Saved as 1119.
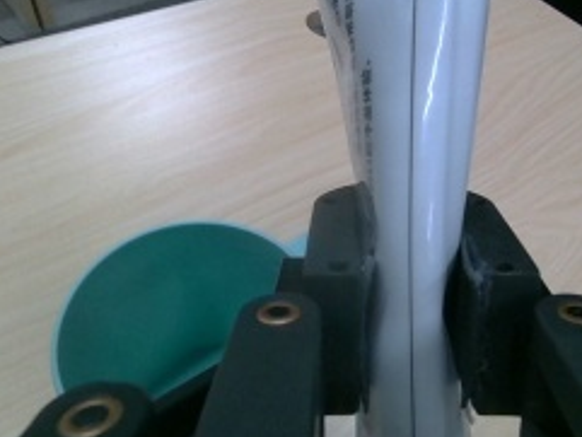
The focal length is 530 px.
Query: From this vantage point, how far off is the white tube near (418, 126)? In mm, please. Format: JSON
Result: {"value_mm": 78}
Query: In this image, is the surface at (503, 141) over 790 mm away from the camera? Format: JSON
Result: {"value": false}
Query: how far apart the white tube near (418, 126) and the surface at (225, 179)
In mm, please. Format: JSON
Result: {"value_mm": 283}
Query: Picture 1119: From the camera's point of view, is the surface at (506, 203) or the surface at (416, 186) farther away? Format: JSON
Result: {"value": "surface at (506, 203)"}
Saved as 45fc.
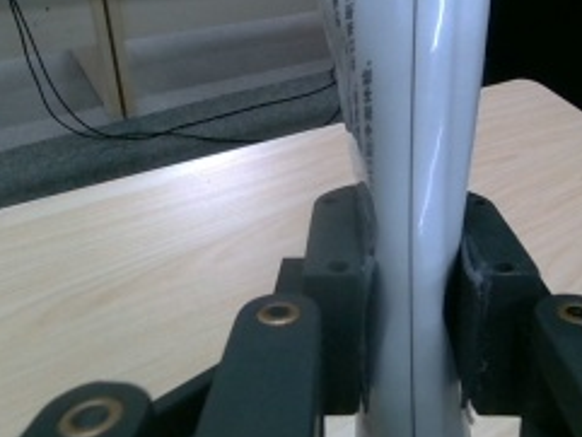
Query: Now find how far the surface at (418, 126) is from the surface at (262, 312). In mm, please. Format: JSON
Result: {"value_mm": 35}
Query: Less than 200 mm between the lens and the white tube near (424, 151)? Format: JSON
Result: {"value": true}
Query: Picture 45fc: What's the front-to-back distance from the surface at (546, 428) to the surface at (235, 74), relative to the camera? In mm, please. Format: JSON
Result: {"value_mm": 1743}
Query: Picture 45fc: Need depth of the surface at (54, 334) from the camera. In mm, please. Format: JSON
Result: {"value_mm": 335}
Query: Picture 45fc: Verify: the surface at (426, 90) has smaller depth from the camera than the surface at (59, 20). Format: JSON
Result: {"value": true}
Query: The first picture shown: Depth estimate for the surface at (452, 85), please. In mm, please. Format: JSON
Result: {"value_mm": 76}
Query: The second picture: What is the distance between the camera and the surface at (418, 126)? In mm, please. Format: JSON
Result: {"value_mm": 77}
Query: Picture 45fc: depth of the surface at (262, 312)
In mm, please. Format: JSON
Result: {"value_mm": 73}
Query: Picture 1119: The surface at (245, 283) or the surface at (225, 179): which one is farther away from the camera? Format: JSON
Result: {"value": "surface at (225, 179)"}
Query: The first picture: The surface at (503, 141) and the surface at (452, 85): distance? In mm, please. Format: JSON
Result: {"value_mm": 356}
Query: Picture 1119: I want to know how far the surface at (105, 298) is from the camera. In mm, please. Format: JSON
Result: {"value_mm": 201}
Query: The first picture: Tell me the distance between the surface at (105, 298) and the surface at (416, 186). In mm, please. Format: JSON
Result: {"value_mm": 153}
